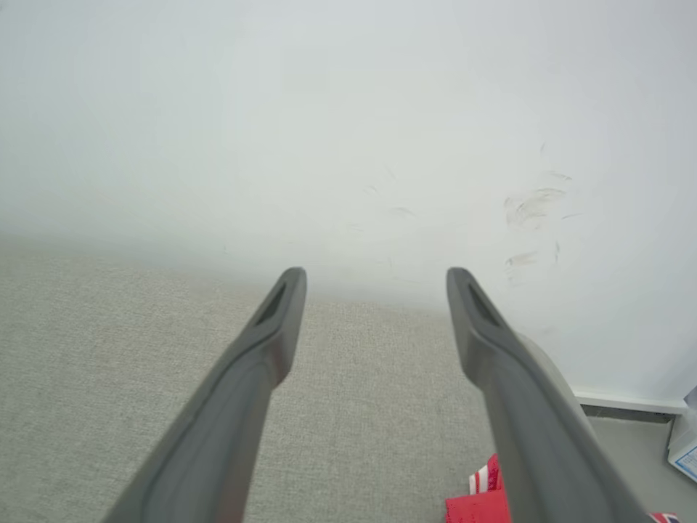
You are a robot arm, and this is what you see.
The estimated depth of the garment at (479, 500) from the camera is 9 in.
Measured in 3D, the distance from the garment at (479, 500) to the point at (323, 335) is 8 in.
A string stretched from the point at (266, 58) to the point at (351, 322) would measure 13 in.
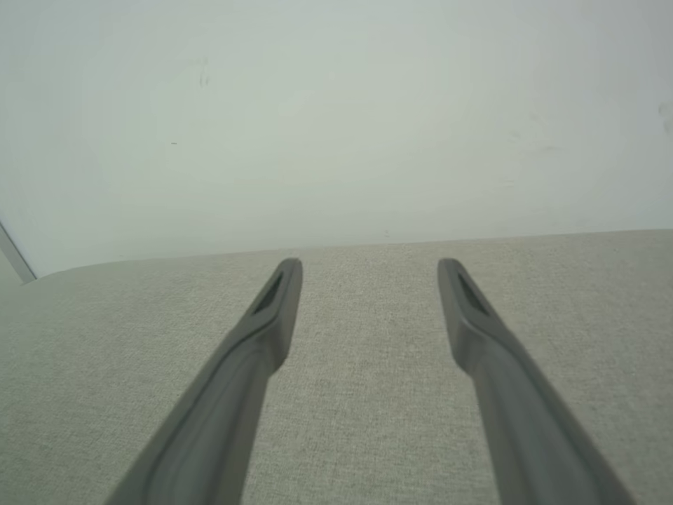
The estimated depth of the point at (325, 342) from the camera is 12 in.
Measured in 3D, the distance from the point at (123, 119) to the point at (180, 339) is 21 in.
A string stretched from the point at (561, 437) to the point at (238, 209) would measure 27 in.
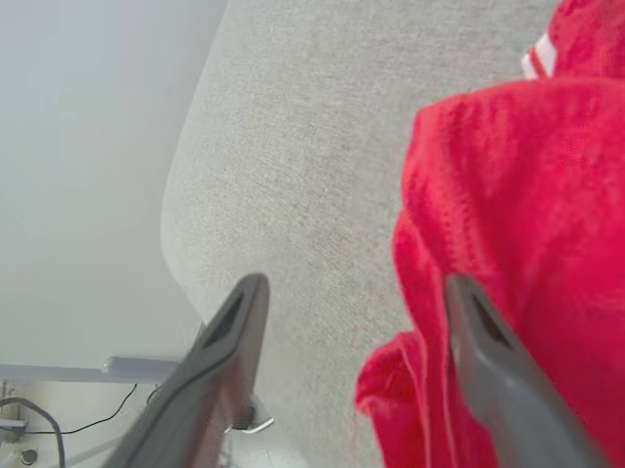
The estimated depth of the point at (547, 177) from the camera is 5 in.
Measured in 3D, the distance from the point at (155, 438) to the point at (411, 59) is 8 in.
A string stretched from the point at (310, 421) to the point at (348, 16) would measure 9 in.
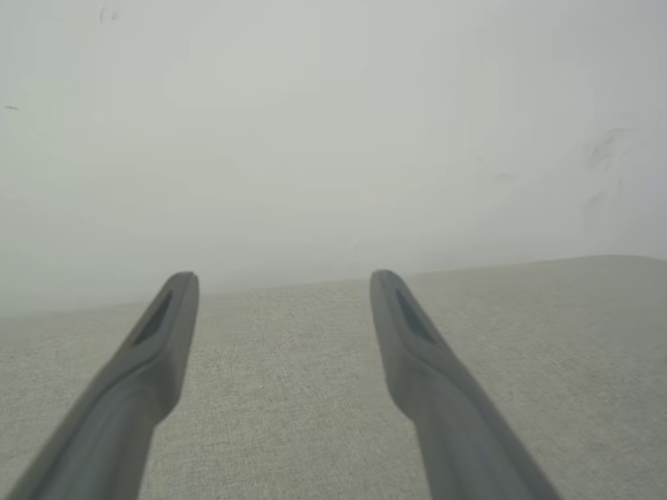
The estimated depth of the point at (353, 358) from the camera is 13 in.
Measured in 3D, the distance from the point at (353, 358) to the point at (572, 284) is 12 in.
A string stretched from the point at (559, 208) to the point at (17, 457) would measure 31 in.
